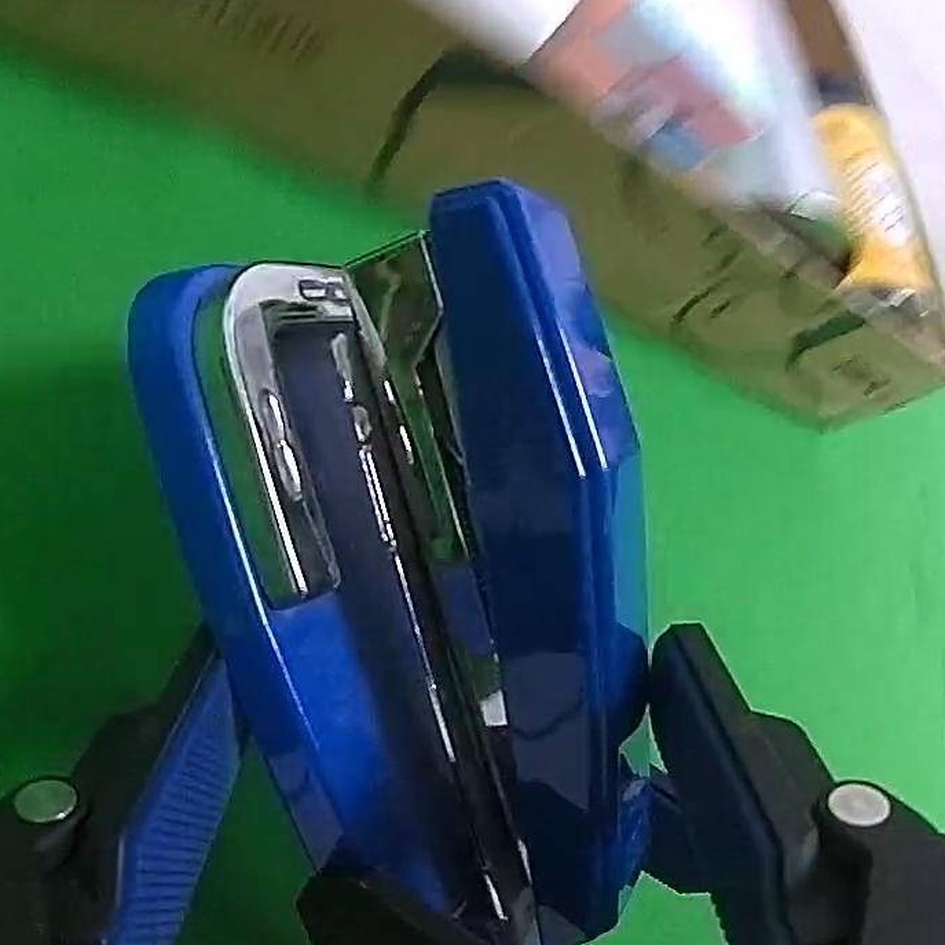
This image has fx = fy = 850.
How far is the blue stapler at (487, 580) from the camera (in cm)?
10.5
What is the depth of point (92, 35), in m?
0.15
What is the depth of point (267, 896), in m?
0.15
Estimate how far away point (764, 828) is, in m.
0.07
